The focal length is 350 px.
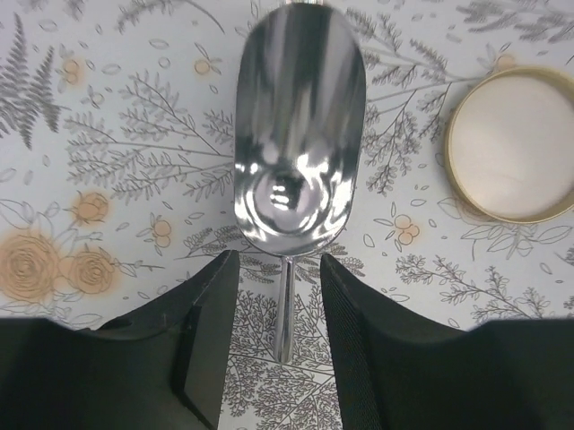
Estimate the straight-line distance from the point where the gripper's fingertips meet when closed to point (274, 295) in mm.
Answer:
67

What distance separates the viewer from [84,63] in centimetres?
20.6

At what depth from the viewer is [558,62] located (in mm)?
198

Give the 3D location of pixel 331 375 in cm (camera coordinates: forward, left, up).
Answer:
(21.2, -3.1, -9.5)

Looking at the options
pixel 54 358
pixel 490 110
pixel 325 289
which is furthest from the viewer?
pixel 490 110

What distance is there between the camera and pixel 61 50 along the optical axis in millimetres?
206

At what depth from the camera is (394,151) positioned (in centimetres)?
20.4

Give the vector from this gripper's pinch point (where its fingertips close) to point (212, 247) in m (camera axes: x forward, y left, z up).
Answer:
(0.060, 0.039, 0.000)

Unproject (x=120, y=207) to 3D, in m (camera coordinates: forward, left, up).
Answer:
(0.210, 0.096, 0.007)

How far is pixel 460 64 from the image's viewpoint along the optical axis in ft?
0.66

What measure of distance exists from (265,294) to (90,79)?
16.5 cm

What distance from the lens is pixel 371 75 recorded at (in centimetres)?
20.1

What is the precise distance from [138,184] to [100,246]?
0.04m

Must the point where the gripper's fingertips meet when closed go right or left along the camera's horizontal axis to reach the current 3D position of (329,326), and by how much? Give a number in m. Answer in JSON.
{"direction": "right", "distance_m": 0.018}

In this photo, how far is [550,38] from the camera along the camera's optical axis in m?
0.20

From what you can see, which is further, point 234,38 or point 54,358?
point 234,38

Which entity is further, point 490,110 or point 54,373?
point 490,110

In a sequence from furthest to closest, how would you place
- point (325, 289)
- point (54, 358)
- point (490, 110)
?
point (490, 110)
point (325, 289)
point (54, 358)

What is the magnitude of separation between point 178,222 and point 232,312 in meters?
0.09

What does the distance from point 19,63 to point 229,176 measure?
143 mm

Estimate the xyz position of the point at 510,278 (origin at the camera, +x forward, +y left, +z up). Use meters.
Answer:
(0.206, -0.136, -0.035)

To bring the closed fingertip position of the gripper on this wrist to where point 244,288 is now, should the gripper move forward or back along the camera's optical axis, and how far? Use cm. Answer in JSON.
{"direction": "forward", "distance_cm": 6.1}

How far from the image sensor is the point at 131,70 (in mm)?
205

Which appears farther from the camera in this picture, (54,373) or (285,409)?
(285,409)

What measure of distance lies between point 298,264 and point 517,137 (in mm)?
147

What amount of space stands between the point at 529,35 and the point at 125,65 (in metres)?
0.23

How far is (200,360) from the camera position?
0.08m
